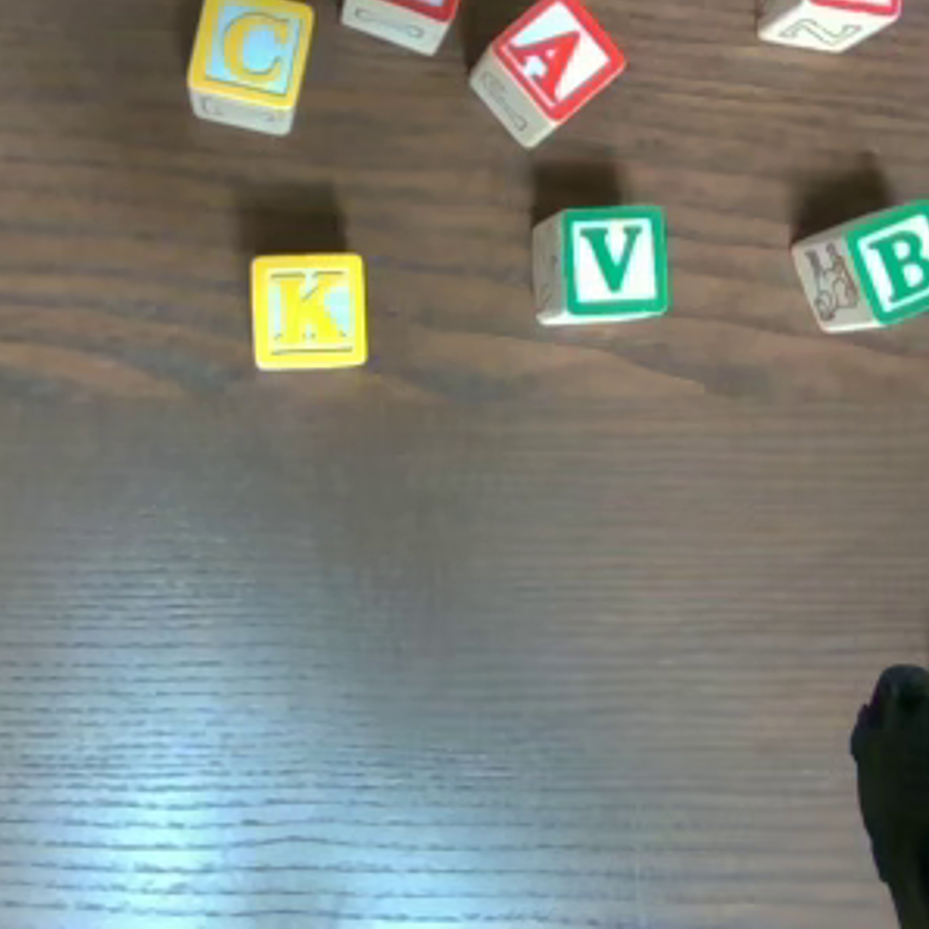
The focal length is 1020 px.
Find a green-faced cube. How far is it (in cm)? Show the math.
Pixel: (600, 244)
Edges: (597, 211), (604, 323)
Span in pixels = √((604 − 597)² + (323 − 211)²) = 112 px
Actual span ≈ 3.1 cm
Distance from the camera = focal length × actual span ÷ span in pixels = 1020 × 3.1 ÷ 112 = 28.2 cm
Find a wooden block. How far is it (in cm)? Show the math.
Pixel: (254, 35)
Edges: (194, 47), (303, 72)
Span in pixels = √((303 − 194)² + (72 − 47)²) = 112 px
Actual span ≈ 3.0 cm
Distance from the camera = focal length × actual span ÷ span in pixels = 1020 × 3.0 ÷ 112 = 27.3 cm
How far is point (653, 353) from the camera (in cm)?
31.5
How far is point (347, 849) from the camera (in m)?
0.302
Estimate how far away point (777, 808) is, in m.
0.316
